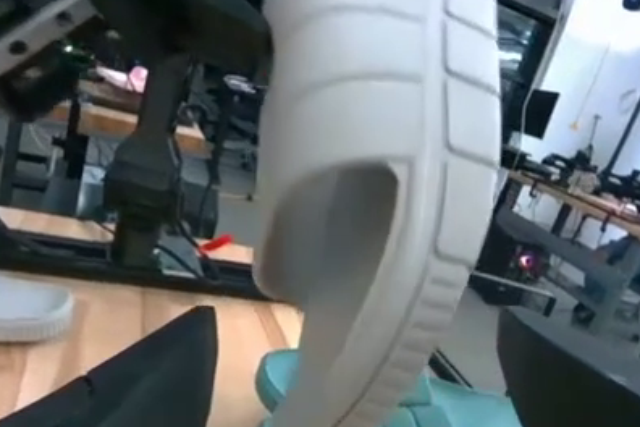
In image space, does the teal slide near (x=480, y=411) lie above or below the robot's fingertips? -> below
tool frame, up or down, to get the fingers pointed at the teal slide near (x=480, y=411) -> down
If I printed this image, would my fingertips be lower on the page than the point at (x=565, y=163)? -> yes
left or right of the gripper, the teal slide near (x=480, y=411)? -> right
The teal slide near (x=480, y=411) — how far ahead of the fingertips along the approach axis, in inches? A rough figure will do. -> 11 in
